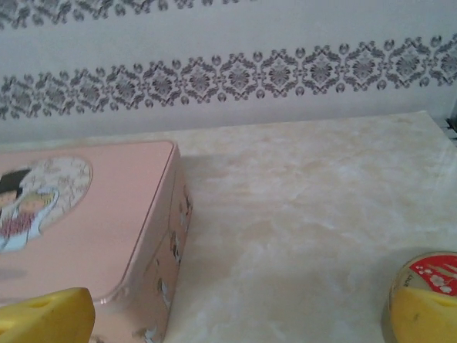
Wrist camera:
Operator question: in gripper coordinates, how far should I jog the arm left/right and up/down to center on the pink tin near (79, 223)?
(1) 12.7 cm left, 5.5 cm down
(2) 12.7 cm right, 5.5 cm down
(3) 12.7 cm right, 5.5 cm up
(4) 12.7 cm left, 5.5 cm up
(1) 12.7 cm left, 5.5 cm down
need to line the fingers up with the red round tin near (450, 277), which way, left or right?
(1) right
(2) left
(1) right
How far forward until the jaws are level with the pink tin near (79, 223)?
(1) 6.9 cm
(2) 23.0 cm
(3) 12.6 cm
(3) 12.6 cm
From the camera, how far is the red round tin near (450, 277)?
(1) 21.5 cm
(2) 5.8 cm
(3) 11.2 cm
(1) 21.5 cm
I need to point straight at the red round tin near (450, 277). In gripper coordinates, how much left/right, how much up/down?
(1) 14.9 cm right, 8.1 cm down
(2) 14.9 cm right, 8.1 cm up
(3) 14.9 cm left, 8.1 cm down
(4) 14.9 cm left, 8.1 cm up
(1) 14.9 cm right, 8.1 cm down
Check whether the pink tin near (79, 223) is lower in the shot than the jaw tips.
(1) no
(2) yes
(1) no
